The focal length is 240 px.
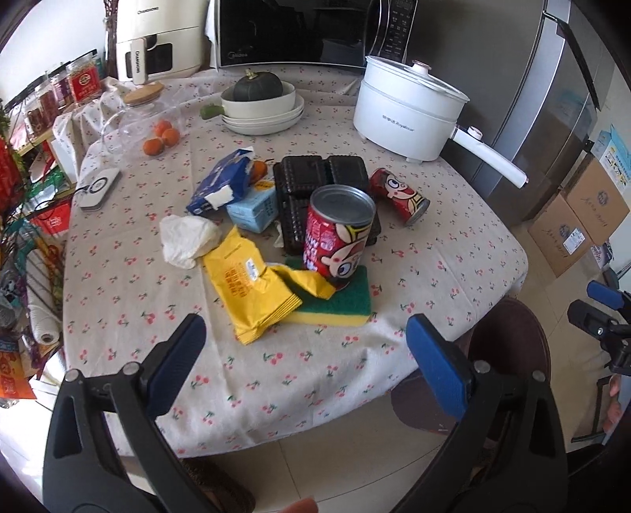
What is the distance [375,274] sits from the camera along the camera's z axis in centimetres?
26.5

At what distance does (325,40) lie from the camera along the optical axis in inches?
15.17

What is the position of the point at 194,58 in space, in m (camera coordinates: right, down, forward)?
(-0.271, -0.465, 0.411)

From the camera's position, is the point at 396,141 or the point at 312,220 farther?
the point at 396,141

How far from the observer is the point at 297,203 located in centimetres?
24.5

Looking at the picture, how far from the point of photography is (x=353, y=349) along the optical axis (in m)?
0.216

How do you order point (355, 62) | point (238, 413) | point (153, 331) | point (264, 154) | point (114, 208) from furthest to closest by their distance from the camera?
point (355, 62)
point (264, 154)
point (114, 208)
point (153, 331)
point (238, 413)

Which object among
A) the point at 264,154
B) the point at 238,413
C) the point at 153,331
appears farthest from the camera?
the point at 264,154

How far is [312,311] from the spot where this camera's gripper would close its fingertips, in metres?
0.087

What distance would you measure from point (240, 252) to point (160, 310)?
4.35 inches

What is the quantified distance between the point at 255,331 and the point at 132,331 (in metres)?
0.141

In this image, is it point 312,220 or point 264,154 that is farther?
point 264,154

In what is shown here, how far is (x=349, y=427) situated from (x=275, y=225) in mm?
452

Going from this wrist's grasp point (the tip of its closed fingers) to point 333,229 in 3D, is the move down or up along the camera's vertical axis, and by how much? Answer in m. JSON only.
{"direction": "up", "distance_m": 0.048}

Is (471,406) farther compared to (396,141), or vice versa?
(396,141)

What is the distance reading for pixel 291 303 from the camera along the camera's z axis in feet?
0.660

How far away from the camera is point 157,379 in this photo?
63mm

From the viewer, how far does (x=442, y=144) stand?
1.382 ft

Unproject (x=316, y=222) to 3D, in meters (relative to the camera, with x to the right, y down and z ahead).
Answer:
(0.008, -0.019, 0.175)

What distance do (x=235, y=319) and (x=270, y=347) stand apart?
0.044 m

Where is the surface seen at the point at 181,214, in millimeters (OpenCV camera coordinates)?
(-168, -46, 298)

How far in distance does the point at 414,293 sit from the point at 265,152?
1.083ft

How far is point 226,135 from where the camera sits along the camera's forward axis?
0.415 m

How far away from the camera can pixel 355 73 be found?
505mm

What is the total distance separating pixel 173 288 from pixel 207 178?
156 mm

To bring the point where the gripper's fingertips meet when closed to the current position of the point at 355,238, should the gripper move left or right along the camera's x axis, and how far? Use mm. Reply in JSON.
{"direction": "right", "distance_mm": 37}

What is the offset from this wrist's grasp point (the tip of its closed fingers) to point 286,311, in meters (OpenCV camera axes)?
(-0.015, 0.019, 0.073)
